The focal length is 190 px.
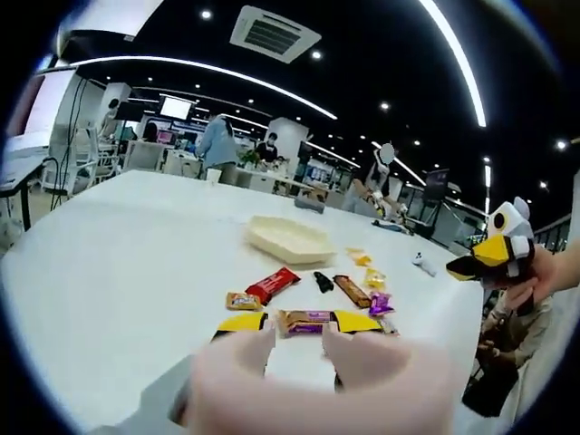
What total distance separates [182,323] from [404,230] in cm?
162.4

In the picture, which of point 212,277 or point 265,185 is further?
point 265,185

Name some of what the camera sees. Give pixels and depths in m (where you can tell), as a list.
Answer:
- snacks (243, 301): 0.208 m
- red bar (272, 284): 0.256 m
- white table (109, 263)
- brown bar (352, 290): 0.303 m
- brown-and-purple wrapper (304, 319): 0.198 m
- cream hexagonal tray (290, 240): 0.470 m

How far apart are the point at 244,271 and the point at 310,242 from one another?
24.0 cm

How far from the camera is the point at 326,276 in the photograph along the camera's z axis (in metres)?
0.33

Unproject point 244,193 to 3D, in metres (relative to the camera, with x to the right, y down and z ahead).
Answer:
(-0.254, -0.145, 0.903)

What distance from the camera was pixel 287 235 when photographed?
0.50 meters

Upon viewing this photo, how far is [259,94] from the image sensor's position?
4.19 metres

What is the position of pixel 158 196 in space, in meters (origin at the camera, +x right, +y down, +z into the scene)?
(-0.428, -0.084, 0.477)

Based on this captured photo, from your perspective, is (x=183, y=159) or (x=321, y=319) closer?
(x=321, y=319)

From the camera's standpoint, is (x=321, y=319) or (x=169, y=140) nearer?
(x=321, y=319)

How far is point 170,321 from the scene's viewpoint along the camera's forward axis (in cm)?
14.5

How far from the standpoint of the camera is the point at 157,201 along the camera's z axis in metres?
0.43

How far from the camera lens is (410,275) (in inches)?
19.10

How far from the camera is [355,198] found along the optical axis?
66.93 inches

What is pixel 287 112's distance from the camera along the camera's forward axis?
509.3cm

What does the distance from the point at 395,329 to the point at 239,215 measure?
1.626ft

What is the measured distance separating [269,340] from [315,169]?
5659 mm
